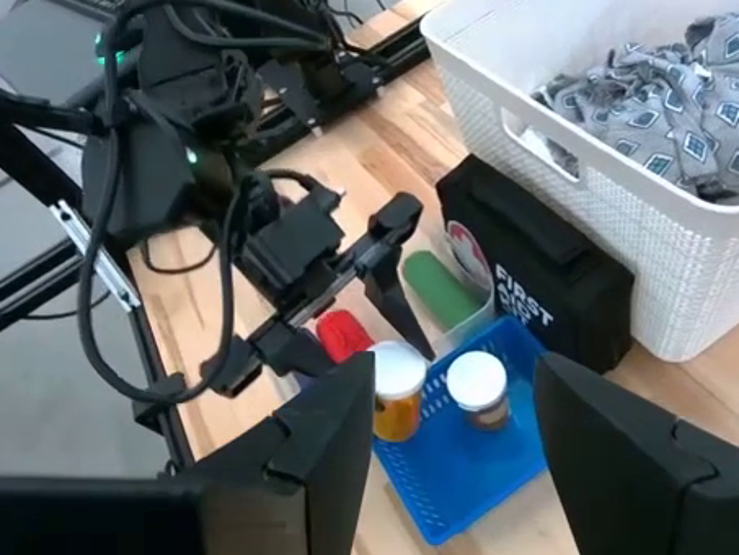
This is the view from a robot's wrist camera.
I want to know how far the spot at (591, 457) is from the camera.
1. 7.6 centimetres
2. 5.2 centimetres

1

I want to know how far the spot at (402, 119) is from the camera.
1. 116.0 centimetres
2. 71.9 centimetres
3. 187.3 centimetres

2

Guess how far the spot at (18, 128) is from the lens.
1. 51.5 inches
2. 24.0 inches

2

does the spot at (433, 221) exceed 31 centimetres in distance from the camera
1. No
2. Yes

2

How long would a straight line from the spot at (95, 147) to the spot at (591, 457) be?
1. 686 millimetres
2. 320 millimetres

2

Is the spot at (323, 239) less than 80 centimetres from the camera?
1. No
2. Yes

2

